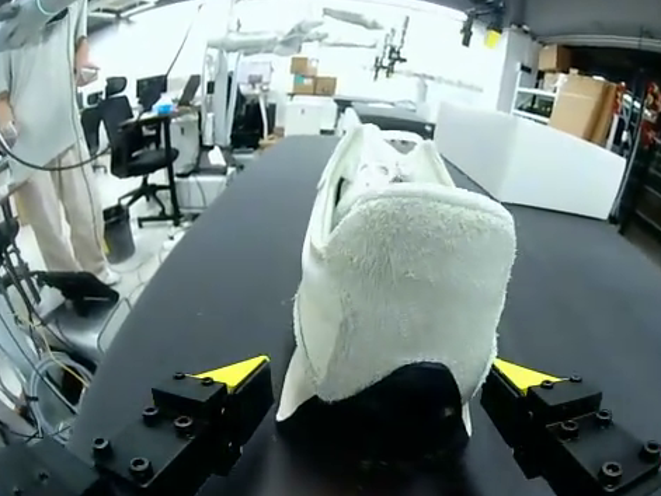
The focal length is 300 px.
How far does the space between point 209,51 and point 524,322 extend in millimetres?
2162

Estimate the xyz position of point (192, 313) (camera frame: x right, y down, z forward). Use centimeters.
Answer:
(-9.5, 4.3, 18.5)

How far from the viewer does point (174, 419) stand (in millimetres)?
65

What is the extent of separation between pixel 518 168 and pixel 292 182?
339mm

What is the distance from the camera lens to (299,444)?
0.11 metres

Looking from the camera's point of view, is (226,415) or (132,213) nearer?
(226,415)

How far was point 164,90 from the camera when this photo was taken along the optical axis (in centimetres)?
354.0

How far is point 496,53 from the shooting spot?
3.48 m

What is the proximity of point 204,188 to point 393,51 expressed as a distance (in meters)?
1.41

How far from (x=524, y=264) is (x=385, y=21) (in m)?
1.64

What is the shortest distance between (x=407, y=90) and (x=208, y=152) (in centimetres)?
300.9

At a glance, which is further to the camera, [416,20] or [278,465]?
[416,20]

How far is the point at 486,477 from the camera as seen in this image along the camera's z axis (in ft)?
0.30

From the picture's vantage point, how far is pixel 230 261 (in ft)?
0.79

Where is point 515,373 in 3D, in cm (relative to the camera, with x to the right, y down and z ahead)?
(6.0, 4.2, 7.8)

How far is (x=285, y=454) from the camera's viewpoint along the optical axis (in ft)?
0.36

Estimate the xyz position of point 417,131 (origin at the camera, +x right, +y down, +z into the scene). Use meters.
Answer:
(0.459, -0.654, 1.502)

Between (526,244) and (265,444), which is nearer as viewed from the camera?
(265,444)

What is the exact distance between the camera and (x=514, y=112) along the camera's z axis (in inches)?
152.03

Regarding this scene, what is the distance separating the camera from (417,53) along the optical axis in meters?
3.53

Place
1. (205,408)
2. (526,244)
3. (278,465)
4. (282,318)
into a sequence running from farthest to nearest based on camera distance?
(526,244) → (282,318) → (278,465) → (205,408)

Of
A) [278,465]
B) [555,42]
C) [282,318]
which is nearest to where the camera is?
[278,465]

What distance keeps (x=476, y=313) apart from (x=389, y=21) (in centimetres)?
177.9
